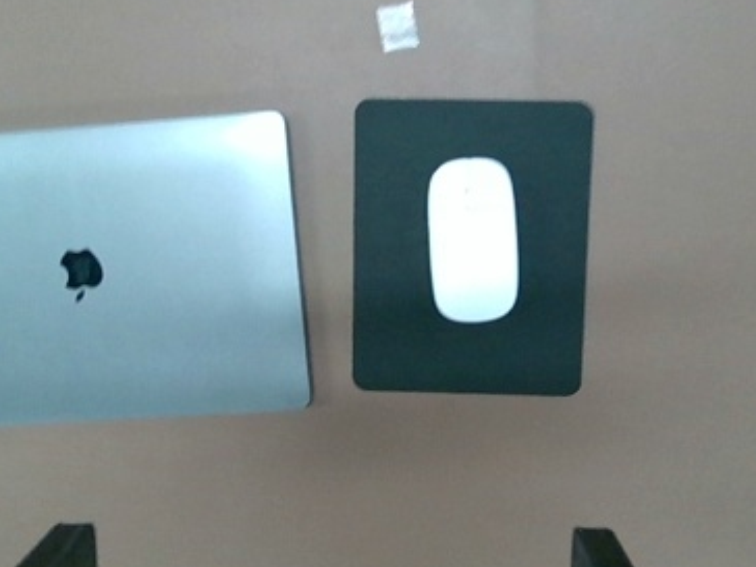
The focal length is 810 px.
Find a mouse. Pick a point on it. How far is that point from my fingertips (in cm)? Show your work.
Where the fingertips would meet: pixel (336, 546), depth ≈ 16.4 cm
Mouse: pixel (470, 196), depth ≈ 55.3 cm
Forward = object depth − fingertip depth = 55.3 − 16.4 = 38.9 cm
Right of the fingertips ≈ 6.8 cm
Down from the fingertips ≈ -9.3 cm
Distance = √(forward² + right² + down²) = √(38.9² + 6.8² + (-9.3)²) = 40.6 cm
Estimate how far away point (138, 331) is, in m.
0.567
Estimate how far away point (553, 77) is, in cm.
54.3
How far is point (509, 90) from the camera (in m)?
0.545
